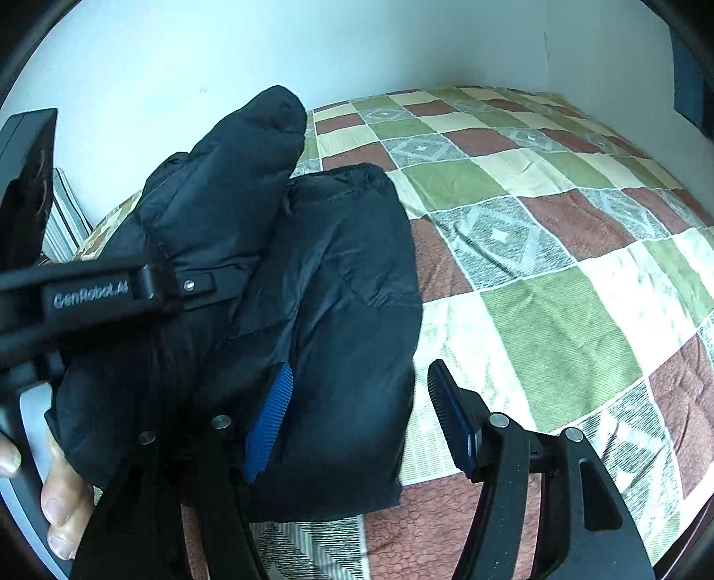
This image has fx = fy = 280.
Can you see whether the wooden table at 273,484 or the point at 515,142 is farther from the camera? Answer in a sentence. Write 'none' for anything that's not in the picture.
none

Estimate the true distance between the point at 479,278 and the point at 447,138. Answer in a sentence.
They're about 29.8 centimeters apart.

